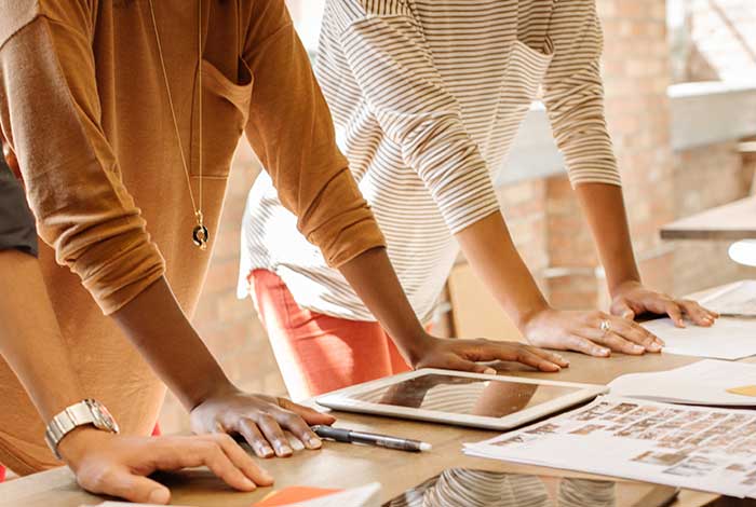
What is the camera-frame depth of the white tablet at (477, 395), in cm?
150.5
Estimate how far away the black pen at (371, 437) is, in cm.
138.9
